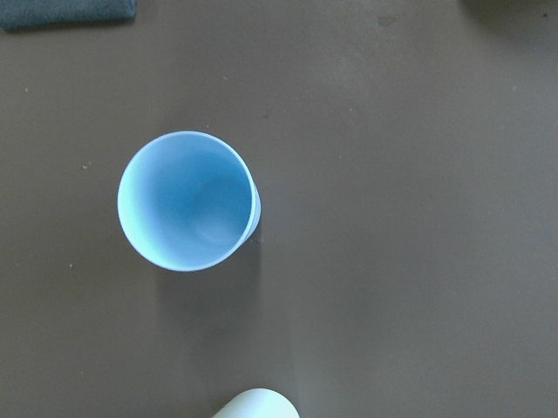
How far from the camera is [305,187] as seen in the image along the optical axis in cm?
29.5

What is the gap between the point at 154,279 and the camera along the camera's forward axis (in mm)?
303

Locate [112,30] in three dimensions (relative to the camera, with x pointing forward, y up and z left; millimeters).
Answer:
(323, 143, 134)

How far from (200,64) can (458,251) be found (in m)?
0.235

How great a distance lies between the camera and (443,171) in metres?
0.284

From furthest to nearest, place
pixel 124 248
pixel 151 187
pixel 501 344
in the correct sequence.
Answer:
pixel 124 248, pixel 501 344, pixel 151 187

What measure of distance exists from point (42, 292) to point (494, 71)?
1.229 ft

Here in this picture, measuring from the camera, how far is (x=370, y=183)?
0.289 meters

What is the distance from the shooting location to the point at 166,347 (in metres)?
0.297

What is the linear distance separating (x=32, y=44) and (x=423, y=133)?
31.9 centimetres

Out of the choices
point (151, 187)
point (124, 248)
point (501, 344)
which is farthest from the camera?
point (124, 248)

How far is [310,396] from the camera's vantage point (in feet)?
0.928

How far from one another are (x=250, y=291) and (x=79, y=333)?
13.6 cm

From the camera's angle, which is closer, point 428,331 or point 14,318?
point 428,331

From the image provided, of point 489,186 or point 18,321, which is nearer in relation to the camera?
point 489,186

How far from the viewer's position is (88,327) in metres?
0.305

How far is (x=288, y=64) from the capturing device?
30.4 cm

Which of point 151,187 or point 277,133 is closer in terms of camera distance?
point 151,187

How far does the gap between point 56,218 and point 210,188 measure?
4.98 inches

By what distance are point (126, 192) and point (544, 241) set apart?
0.271 m

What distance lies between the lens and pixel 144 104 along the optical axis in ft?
1.032

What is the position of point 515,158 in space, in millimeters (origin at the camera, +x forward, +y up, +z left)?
(279, 34, -163)

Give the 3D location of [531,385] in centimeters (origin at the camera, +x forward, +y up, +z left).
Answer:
(26.6, -11.8, -16.7)
